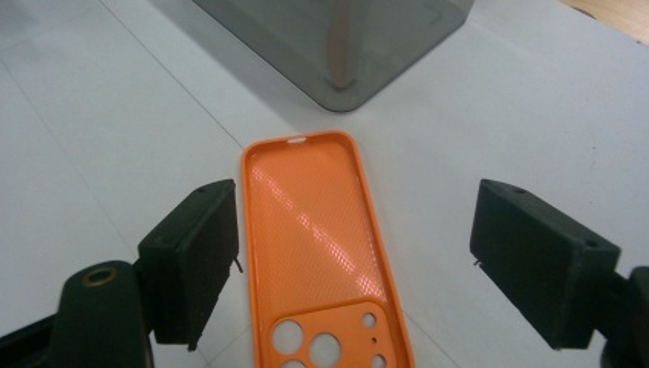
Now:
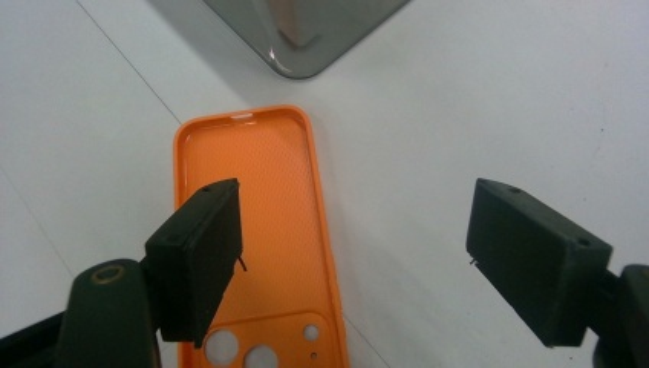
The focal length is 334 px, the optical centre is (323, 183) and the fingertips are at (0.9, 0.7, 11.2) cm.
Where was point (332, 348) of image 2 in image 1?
[391, 333]
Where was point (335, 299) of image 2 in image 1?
[391, 288]
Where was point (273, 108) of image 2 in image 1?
[323, 132]
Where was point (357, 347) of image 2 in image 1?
[412, 333]
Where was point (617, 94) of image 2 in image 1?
[600, 121]
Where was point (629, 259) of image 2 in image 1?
[638, 261]
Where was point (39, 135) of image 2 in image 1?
[119, 159]
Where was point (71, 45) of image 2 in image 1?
[148, 89]
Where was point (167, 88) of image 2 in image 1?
[231, 121]
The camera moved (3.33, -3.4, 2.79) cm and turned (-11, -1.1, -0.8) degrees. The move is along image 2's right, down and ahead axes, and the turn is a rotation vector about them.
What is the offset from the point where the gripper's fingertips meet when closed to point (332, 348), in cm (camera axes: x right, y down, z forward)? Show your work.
In image 1: (391, 333)
Lens distortion: small
Corrected for the turn = (391, 333) rotated by (11, 1.1, 0.8) degrees = (392, 263)
Disparity in y = 263 - 348 = -85 px
Pixels from centre = 263 - 183 = 80 px
Depth = (focal length · move down - pixels from centre · move ahead) / disparity = (334 · (-3.4) - 80 · 2.79) / (-85) = (-1135.6 - 223.2) / (-85) = -1358.8 / (-85) = 16.0 cm
Right of the camera = (x - centre x) · depth / focal length = (332 - 323) · 16.0 / 334 = 0.4 cm
Down from the camera = (y - centre y) · depth / focal length = (348 - 183) · 16.0 / 334 = 7.9 cm
Offset = (right, down, depth) - fingertips = (0.4, 7.9, 16.0) - (0.9, 0.7, 11.2) = (-0.5, 7.2, 4.8) cm
Between the fingers? no
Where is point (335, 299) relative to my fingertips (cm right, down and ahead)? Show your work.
In image 1: (391, 288)
Lens distortion: small
Corrected for the turn = (391, 288) rotated by (11, 1.1, 0.8) degrees = (394, 222)
Disparity in y = 222 - 299 = -77 px
Pixels from centre = 222 - 183 = 39 px
Depth = (focal length · move down - pixels from centre · move ahead) / disparity = (334 · (-3.4) - 39 · 2.79) / (-77) = (-1135.6 - 108.81) / (-77) = -1244.41 / (-77) = 16.2 cm
Right of the camera = (x - centre x) · depth / focal length = (335 - 323) · 16.2 / 334 = 0.6 cm
Down from the camera = (y - centre y) · depth / focal length = (299 - 183) · 16.2 / 334 = 5.6 cm
Offset = (right, down, depth) - fingertips = (0.6, 5.6, 16.2) - (0.9, 0.7, 11.2) = (-0.3, 4.9, 5.0) cm
Between the fingers? no
